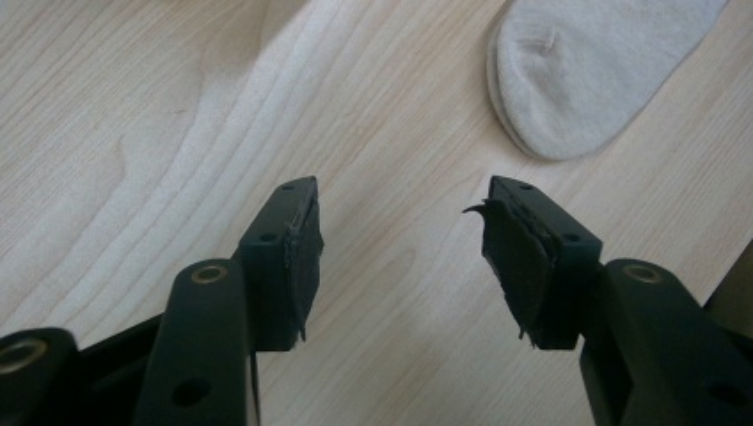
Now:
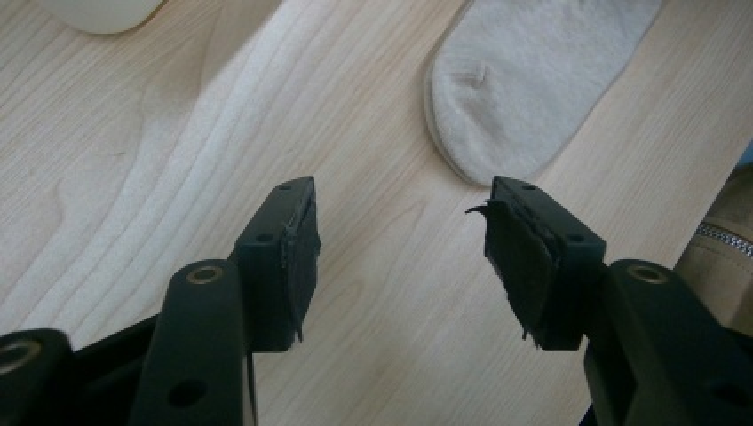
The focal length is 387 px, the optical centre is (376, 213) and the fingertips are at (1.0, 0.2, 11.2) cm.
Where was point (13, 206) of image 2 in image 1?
[78, 159]
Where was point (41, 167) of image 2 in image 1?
[106, 122]
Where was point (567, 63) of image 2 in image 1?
[640, 32]
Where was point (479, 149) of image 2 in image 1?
[542, 120]
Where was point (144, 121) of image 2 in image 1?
[204, 79]
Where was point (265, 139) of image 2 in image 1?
[323, 102]
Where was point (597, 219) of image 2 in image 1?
[660, 199]
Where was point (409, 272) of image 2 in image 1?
[463, 243]
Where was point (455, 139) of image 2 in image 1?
[519, 107]
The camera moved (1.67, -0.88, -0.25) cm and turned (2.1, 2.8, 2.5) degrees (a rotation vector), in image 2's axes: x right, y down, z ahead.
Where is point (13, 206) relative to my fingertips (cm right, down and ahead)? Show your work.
In image 1: (78, 159)
Lens distortion: small
Corrected for the turn = (78, 159) rotated by (-2.1, -2.8, -2.5) degrees = (46, 185)
Shift in x = 46 - 13 = 33 px
Pixels from centre = 46 - 376 = -330 px
Depth = (focal length · move right - pixels from centre · move ahead) / shift = (387 · 1.67 - (-330) · (-0.25)) / 33 = (646.29 - 82.5) / 33 = 563.79 / 33 = 17.1 cm
Right of the camera ≈ -16.2 cm
Down from the camera ≈ -0.3 cm
From the fingertips = (right, down, depth) - fingertips = (-16.2, -0.3, 17.1) - (1.0, 0.2, 11.2) = (-17.2, -0.5, 5.9) cm
Between the fingers? no
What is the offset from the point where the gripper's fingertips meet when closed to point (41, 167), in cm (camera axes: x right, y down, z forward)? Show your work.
In image 1: (106, 122)
Lens distortion: small
Corrected for the turn = (106, 122) rotated by (-2.1, -2.8, -2.5) degrees = (75, 146)
Shift in x = 75 - 41 = 34 px
Pixels from centre = 75 - 376 = -301 px
Depth = (focal length · move right - pixels from centre · move ahead) / shift = (387 · 1.67 - (-301) · (-0.25)) / 34 = (646.29 - 75.25) / 34 = 571.04 / 34 = 16.8 cm
Right of the camera ≈ -14.7 cm
Down from the camera ≈ -2.0 cm
From the fingertips = (right, down, depth) - fingertips = (-14.7, -2.0, 16.8) - (1.0, 0.2, 11.2) = (-15.7, -2.2, 5.6) cm
Between the fingers? no
